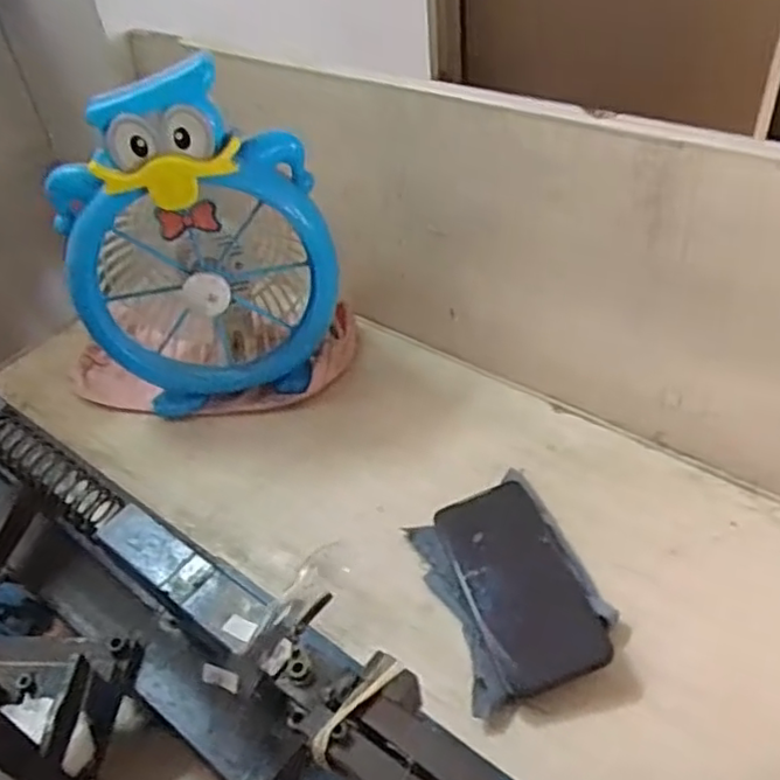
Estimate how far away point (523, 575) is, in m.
0.543
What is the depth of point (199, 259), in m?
0.599
